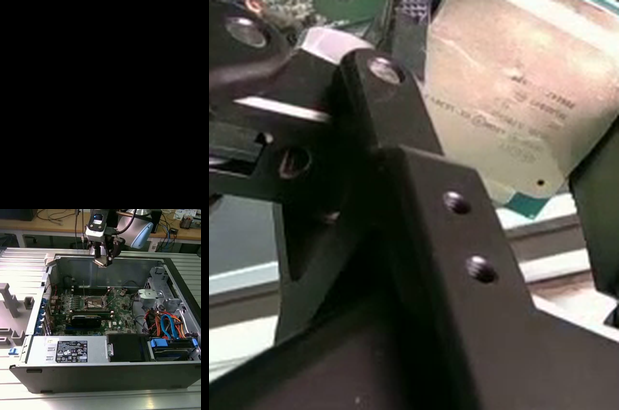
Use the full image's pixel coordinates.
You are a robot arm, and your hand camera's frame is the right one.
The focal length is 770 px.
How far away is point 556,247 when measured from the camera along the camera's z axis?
188 mm

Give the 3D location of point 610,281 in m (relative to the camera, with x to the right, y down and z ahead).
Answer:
(0.035, 0.014, 0.136)

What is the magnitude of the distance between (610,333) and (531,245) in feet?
0.323

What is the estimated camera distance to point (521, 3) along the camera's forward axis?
14.1 cm

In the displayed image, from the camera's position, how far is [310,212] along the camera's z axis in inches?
4.63

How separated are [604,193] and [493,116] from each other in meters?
0.027

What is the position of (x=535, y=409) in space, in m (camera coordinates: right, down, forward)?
(0.011, 0.018, 0.068)

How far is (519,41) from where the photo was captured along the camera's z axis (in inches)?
5.68

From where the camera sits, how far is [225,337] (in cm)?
23.5

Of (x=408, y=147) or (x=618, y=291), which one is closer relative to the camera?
(x=408, y=147)

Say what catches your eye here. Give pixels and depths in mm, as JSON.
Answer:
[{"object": "cpu", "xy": [531, 89], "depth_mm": 149}]

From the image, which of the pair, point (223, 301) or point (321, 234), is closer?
point (321, 234)

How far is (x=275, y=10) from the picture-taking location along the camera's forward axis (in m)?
0.325

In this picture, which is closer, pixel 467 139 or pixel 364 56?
pixel 364 56

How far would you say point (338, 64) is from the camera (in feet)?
0.397

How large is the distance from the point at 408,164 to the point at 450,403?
33 millimetres

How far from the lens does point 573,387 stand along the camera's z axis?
7.9 cm
